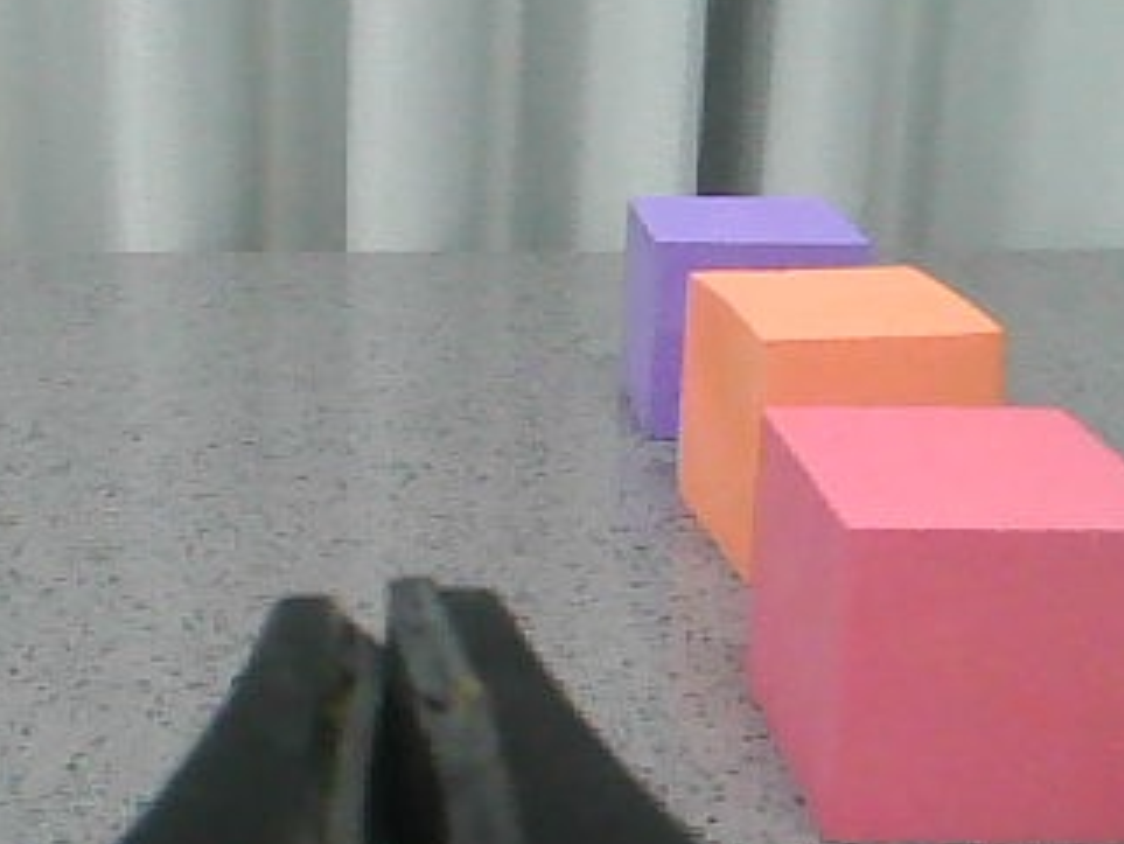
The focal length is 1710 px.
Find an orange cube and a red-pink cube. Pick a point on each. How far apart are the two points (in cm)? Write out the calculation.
Orange cube: at (775, 337), depth ≈ 38.8 cm
Red-pink cube: at (978, 586), depth ≈ 28.9 cm
Offset in the image plane ≈ 4.2 cm
Depth offset = 38.8 − 28.9 = 9.9 cm
Total distance = √(offset in the image plane² + depth offset²) = √(4.2² + 9.9²) = 10.8 cm
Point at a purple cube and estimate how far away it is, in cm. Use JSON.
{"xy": [674, 232], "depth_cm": 49.0}
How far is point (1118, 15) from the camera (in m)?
0.714
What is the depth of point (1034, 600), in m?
0.289
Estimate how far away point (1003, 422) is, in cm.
33.6
